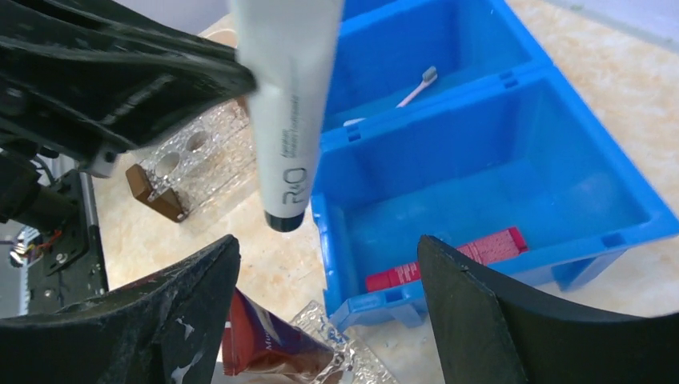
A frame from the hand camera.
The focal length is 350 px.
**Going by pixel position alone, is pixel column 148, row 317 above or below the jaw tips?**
Below.

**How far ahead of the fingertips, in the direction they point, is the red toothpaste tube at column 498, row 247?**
About 8.4 cm.

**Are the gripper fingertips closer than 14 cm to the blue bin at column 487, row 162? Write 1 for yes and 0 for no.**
0

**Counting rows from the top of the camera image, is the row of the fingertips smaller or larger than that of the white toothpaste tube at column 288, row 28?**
Larger.

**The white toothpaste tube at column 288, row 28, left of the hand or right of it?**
Left.

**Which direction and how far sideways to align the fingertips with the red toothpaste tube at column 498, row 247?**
Right 14.8 cm.

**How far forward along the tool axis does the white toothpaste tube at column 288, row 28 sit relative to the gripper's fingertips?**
About 5.8 cm.

